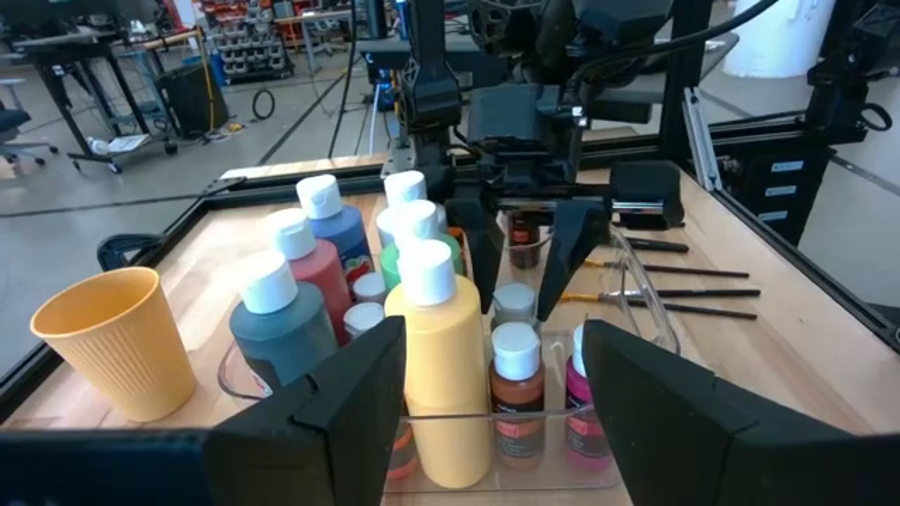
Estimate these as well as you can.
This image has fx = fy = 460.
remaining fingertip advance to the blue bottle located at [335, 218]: 21.0 cm
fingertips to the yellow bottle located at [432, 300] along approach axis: 10.5 cm
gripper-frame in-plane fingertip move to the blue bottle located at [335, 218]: Left by 9.3 cm and down by 2.7 cm
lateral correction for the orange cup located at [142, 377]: Left
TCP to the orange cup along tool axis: 19.3 cm
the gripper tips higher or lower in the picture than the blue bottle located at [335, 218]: Lower
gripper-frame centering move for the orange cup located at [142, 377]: Left by 24.7 cm and down by 14.7 cm
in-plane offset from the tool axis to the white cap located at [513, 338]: Right by 2.3 cm and down by 7.5 cm
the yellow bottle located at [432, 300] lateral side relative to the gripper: Left
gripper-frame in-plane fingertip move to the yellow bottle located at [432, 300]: Left by 2.1 cm and down by 4.0 cm
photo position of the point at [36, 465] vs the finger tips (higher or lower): Lower
